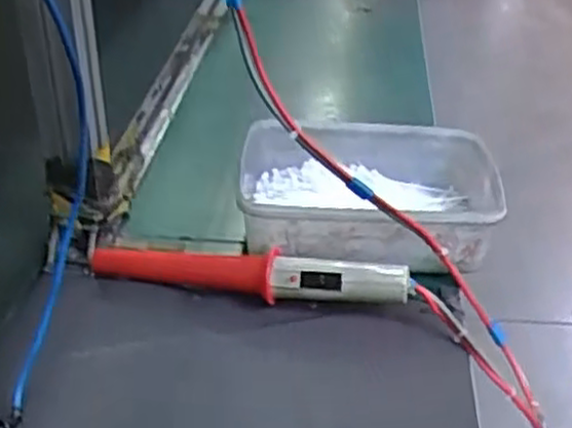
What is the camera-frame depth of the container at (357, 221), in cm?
69.0
